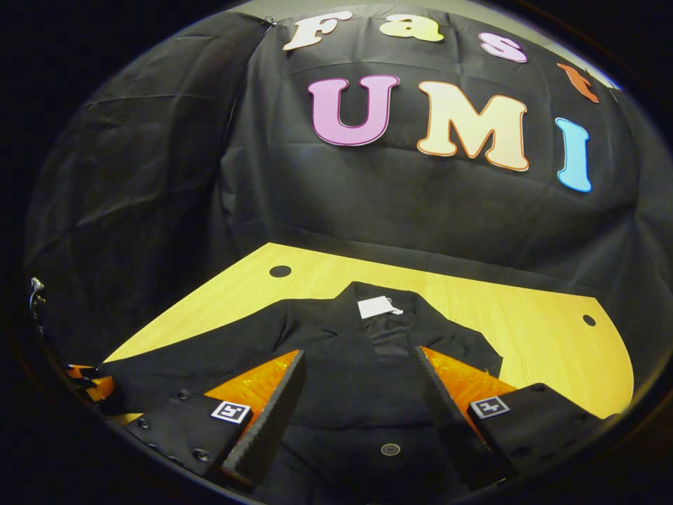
Compute the depth of the spot at (522, 193) in camera coordinates.
1) 281 millimeters
2) 527 millimeters
2) 527 millimeters
Need depth of the jacket located at (345, 365) from the camera.
1) 431 millimeters
2) 933 millimeters
3) 292 millimeters
4) 634 millimeters
3) 292 millimeters
camera to the spot at (209, 276) distance pls
1) 1578 millimeters
2) 876 millimeters
3) 2840 millimeters
2) 876 millimeters
I'd like the distance from the camera to the spot at (437, 210).
1) 676 millimeters
2) 1213 millimeters
3) 376 millimeters
4) 2177 millimeters
1) 676 millimeters
What is the depth value of the spot at (411, 238)?
1) 750 millimeters
2) 1153 millimeters
3) 487 millimeters
4) 317 millimeters
1) 750 millimeters
Taking 300 millimeters as the threshold, is the spot at (206, 169) beyond it from the camera?
1) No
2) Yes
2) Yes
